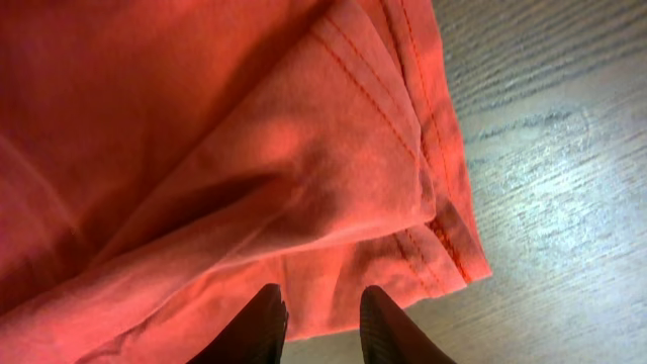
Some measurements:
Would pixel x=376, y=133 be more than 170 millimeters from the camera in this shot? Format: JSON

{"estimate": false}

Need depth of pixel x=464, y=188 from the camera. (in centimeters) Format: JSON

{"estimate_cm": 13.0}

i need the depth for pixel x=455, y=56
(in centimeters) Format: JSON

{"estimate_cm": 11.6}

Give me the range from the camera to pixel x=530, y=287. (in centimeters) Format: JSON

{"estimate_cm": 15.2}

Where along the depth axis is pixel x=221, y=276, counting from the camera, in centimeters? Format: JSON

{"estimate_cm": 14.3}

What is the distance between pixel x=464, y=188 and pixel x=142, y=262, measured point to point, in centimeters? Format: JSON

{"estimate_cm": 13.2}

